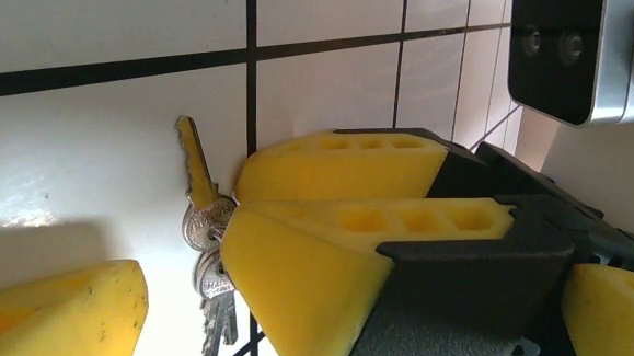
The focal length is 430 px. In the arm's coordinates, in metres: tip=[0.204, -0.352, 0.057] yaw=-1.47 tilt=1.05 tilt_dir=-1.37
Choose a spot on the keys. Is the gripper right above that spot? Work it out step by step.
Keys: pixel (205, 222)
Where the gripper would land: (354, 283)
Error right in the image ≈ 0.002 m
Error up in the image ≈ -0.002 m
Image right, in the arm's axes = (cos(yaw), sin(yaw)) = (cos(-1.47), sin(-1.47)) = (0.101, -0.995)
Image up, in the arm's axes = (-sin(yaw), cos(yaw)) = (0.995, 0.101)
Move = error right × image right + error up × image up = 0.002 × (0.101, -0.995) + (-0.002) × (0.995, 0.101) = (-0.002, -0.002) m
Target = tip + move = (0.204, -0.352) + (-0.002, -0.002) = (0.202, -0.354) m
Length of the move = √((-0.002)² + (-0.002)²) = 0.003 m
Lined up (within 0.02 m)? 0.003 < 0.02, so yes
